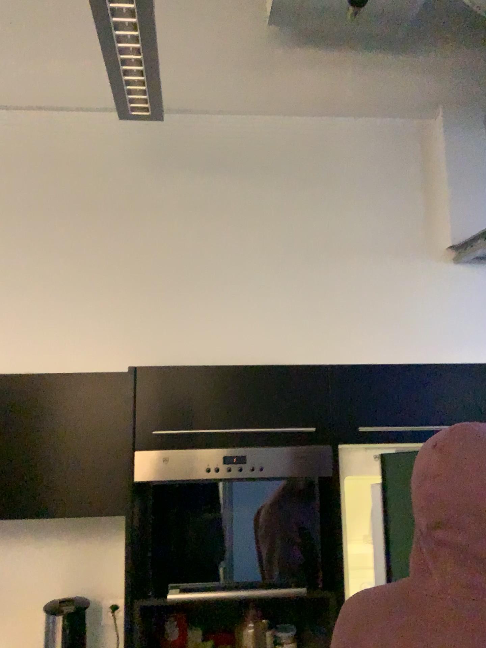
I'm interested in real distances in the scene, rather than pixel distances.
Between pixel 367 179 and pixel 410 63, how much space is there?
1.90 ft

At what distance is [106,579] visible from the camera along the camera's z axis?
1.99 m

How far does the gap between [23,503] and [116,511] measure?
11.3 inches

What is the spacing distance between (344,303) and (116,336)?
0.92 metres

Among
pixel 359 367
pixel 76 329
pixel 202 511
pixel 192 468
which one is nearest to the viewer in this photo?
pixel 192 468

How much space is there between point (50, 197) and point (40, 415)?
3.03 ft

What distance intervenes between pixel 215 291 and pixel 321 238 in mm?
500

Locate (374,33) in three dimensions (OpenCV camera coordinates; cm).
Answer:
(54, -116, 220)

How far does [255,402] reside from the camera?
1.52 meters

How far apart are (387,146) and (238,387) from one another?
140 cm

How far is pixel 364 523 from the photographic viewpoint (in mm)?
1346

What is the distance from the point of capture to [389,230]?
2285mm

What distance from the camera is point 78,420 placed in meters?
1.71

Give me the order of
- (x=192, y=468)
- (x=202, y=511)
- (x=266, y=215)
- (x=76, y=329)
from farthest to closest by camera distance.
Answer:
(x=202, y=511) > (x=266, y=215) > (x=76, y=329) > (x=192, y=468)

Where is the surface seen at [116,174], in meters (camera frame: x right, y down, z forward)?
(-0.51, -0.58, 2.21)

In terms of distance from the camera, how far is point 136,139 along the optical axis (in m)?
2.24

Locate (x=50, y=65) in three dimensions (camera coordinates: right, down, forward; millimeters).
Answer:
(-793, -1041, 2240)

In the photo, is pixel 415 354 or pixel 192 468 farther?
pixel 415 354

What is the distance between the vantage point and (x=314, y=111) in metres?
2.33

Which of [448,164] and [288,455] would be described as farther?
[448,164]

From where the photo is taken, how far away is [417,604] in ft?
2.82

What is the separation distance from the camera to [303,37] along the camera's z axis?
2238mm

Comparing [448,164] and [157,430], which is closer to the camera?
[157,430]
